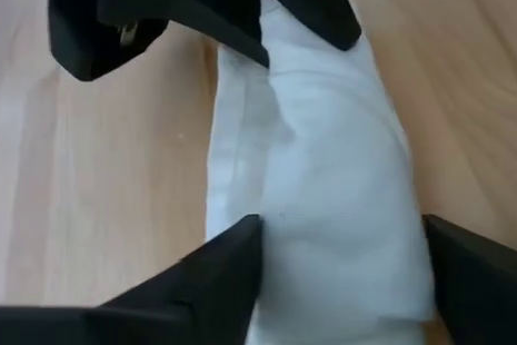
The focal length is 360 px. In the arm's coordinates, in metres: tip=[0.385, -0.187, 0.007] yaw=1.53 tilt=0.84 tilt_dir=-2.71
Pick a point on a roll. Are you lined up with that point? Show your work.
Roll: at (337, 238)
Spot straight below the gripper: (340, 238)
Gap right in the image ~ 0.003 m
Gap up in the image ~ -0.002 m
Image right, in the arm's axes = (cos(yaw), sin(yaw)) = (cos(1.53), sin(1.53)) = (0.041, 0.999)
Image up, in the arm's axes = (-sin(yaw), cos(yaw)) = (-0.999, 0.041)
Move = gap right * image right + gap up * image up = 0.003 * (0.041, 0.999) + (-0.002) * (-0.999, 0.041) = (0.002, 0.003) m
New position = tip + move = (0.385, -0.187) + (0.002, 0.003) = (0.387, -0.184) m
Distance to move = sqrt(0.002**2 + 0.003**2) = 0.004 m
Lined up (within 0.02 m)? 0.004 < 0.02, so yes
